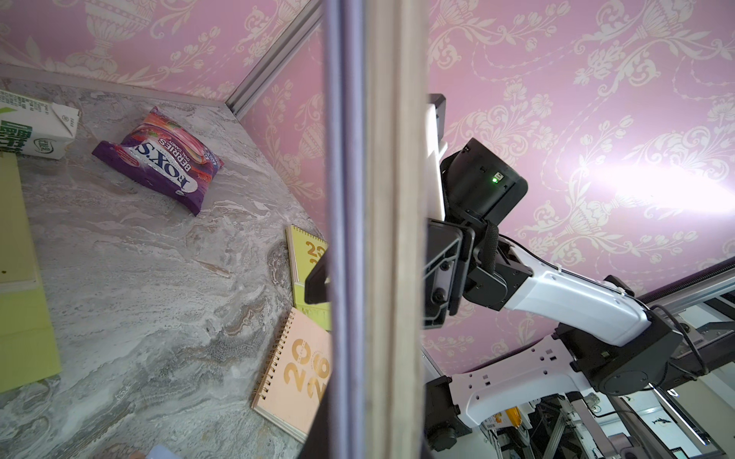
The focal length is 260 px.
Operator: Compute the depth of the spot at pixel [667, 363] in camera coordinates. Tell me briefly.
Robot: 12.0 inches.
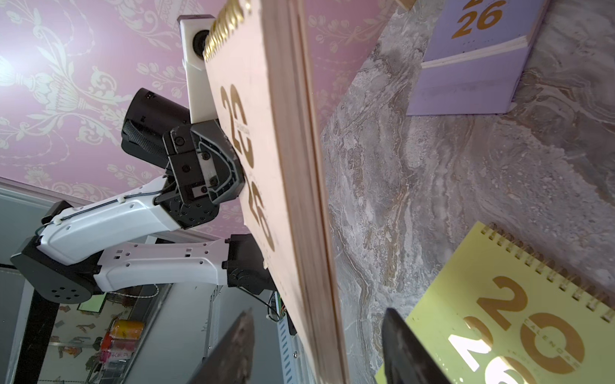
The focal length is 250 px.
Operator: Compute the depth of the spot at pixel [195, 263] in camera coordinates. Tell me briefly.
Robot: 17.1 inches.
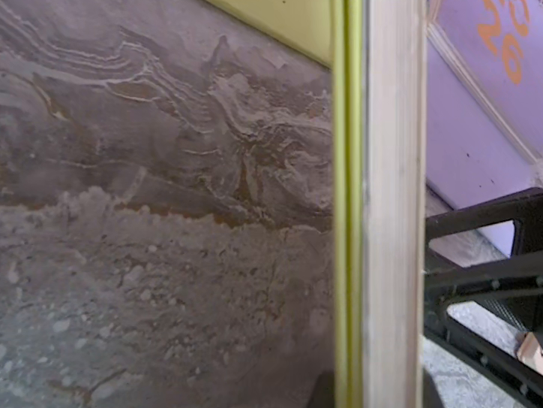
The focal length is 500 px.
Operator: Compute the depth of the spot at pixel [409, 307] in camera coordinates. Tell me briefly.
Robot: 2.6 inches.
